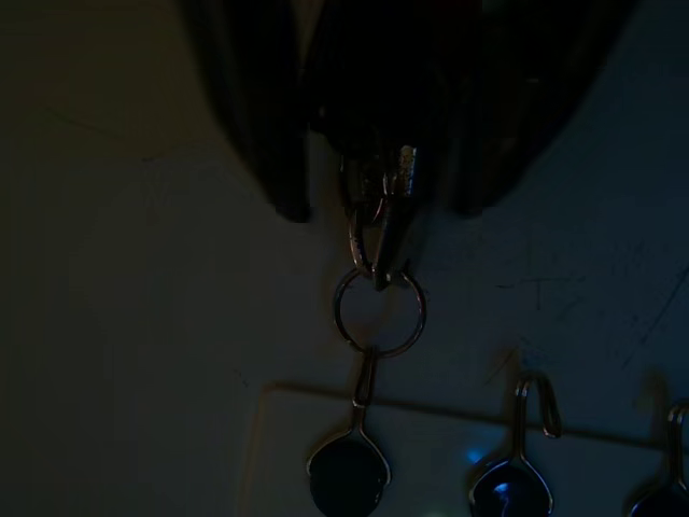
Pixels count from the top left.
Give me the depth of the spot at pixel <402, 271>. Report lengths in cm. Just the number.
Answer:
11.4
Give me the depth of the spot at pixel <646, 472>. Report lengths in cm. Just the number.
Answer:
11.3
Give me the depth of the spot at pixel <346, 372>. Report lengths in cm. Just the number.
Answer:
11.8
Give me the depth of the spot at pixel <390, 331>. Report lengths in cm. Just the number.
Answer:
11.5
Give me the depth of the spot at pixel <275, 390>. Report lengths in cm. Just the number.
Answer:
12.1
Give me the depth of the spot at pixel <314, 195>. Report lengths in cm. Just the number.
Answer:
11.3
